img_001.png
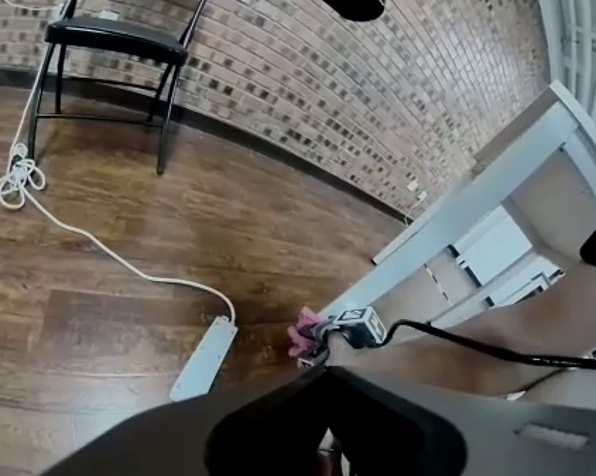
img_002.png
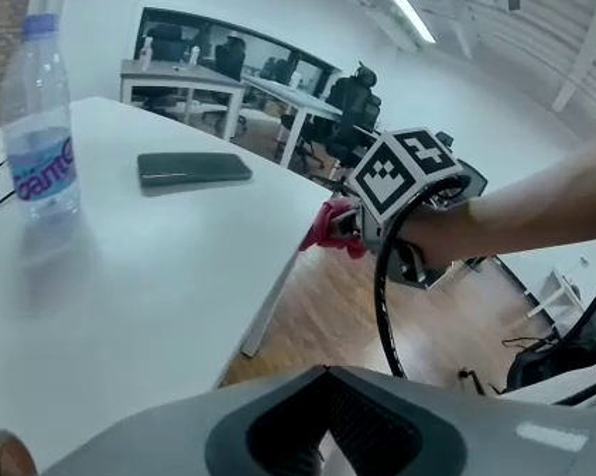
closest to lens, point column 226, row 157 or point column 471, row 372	point column 226, row 157
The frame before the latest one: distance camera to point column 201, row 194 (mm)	781
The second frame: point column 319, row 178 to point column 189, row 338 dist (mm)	2212
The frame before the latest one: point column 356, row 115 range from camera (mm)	1192
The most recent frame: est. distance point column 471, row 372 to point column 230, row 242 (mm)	1629
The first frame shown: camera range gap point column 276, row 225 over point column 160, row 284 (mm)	463
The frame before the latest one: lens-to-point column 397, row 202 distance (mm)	1844
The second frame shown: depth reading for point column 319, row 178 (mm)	2220
